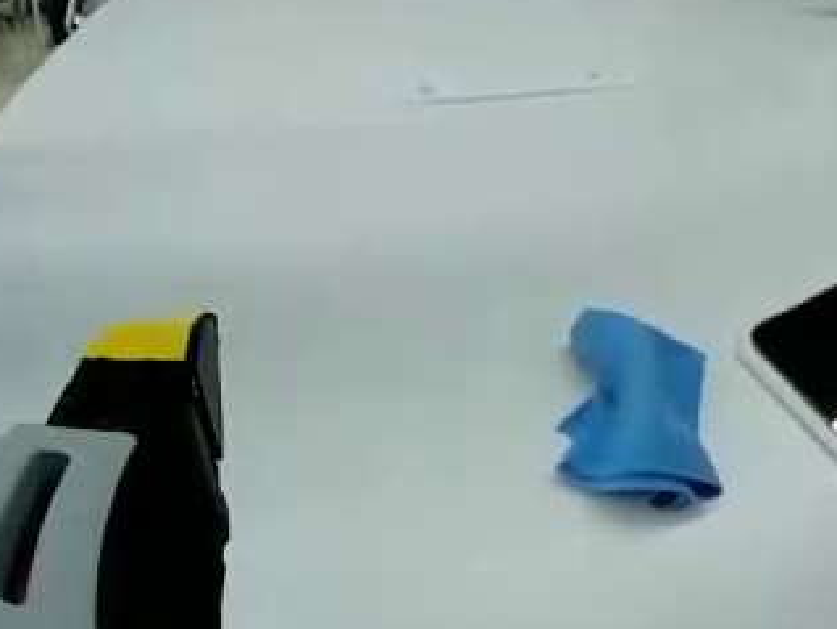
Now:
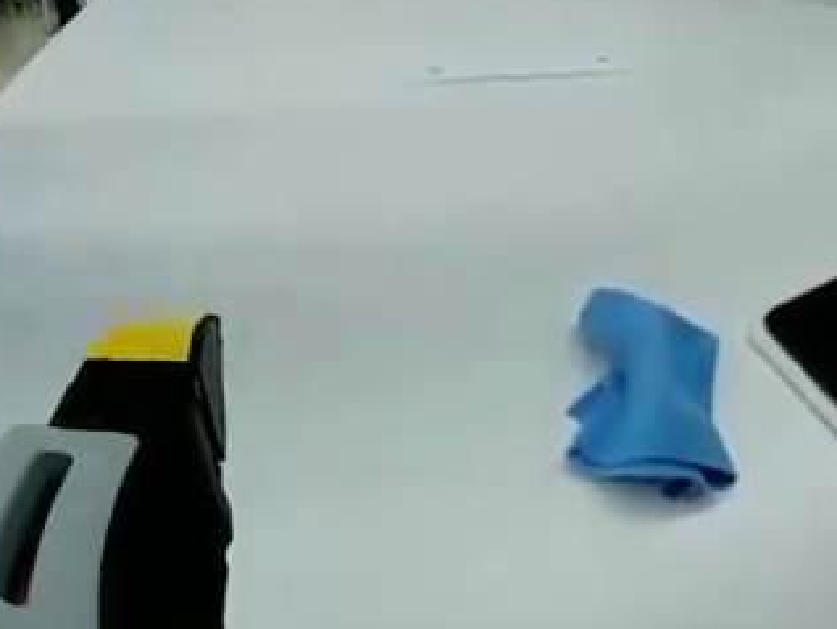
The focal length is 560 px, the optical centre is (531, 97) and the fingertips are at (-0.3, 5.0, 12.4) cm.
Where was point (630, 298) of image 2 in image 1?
[618, 317]
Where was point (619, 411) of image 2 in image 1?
[609, 427]
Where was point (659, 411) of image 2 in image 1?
[647, 427]
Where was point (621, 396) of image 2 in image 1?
[610, 412]
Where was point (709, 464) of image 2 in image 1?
[696, 477]
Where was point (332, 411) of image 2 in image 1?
[328, 425]
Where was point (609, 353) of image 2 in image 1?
[598, 370]
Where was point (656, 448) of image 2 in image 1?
[645, 462]
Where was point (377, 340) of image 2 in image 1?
[371, 356]
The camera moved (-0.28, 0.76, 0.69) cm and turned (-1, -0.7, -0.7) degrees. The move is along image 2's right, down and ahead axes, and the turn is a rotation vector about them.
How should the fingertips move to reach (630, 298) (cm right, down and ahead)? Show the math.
Match in image 1: (618, 317)
Lens distortion: small
With the camera's turn undone = (618, 317) rotated by (1, 0.7, 0.7) degrees = (622, 307)
Shift in y = 307 - 298 = 9 px, too small to triangulate
Depth ≈ 27.8 cm
Right of the camera ≈ 5.2 cm
Down from the camera ≈ 10.6 cm
From the fingertips = (right, down, depth) - fingertips = (5.2, 10.6, 27.8) - (-0.3, 5.0, 12.4) = (5.5, 5.6, 15.4) cm
Is that point where the fingertips would close? no
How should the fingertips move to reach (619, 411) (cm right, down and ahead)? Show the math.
Match in image 1: (609, 427)
Lens distortion: too large to triangulate
Depth ≈ 22.3 cm
Right of the camera ≈ 4.0 cm
Down from the camera ≈ 14.3 cm
From the fingertips = (right, down, depth) - fingertips = (4.0, 14.3, 22.3) - (-0.3, 5.0, 12.4) = (4.3, 9.3, 9.9) cm
Is that point where the fingertips would close? no
